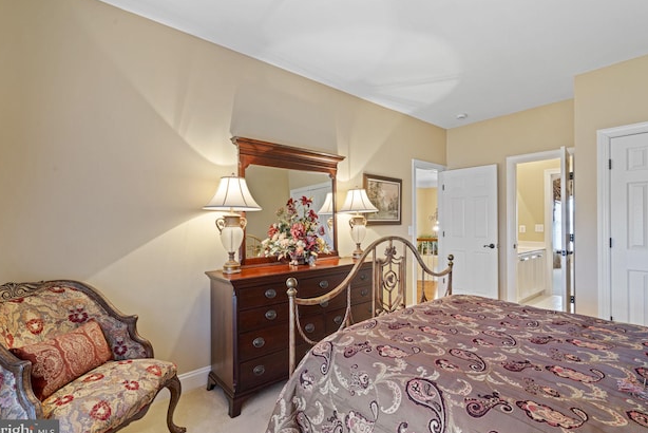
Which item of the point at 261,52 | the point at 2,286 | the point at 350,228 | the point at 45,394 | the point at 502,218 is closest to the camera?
the point at 45,394

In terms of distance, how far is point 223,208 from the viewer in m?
2.34

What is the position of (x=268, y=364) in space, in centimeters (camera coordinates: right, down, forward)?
(-41, 110, 230)

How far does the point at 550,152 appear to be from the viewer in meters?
3.85

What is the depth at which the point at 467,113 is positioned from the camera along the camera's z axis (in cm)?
423

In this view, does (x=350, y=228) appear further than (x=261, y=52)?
Yes

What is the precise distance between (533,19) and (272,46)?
203 centimetres

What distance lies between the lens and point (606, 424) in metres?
0.80

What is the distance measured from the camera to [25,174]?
185cm

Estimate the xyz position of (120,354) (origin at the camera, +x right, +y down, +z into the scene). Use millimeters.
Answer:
(-1204, 817, 1846)

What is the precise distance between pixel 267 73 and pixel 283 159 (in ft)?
2.65

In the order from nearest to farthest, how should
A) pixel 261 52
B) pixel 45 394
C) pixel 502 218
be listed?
1. pixel 45 394
2. pixel 261 52
3. pixel 502 218

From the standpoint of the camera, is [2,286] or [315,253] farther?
[315,253]

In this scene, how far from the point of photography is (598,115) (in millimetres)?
3088

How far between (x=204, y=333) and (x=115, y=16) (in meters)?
2.40

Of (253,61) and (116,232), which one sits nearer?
(116,232)

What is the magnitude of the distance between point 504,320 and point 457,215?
318cm

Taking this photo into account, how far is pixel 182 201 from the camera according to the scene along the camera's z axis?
7.92 ft

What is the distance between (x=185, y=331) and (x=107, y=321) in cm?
66

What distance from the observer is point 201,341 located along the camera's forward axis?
8.22ft

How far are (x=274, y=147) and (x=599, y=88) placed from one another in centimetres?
325

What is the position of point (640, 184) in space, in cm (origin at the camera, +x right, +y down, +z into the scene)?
(288, -29, 285)

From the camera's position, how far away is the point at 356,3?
215 cm
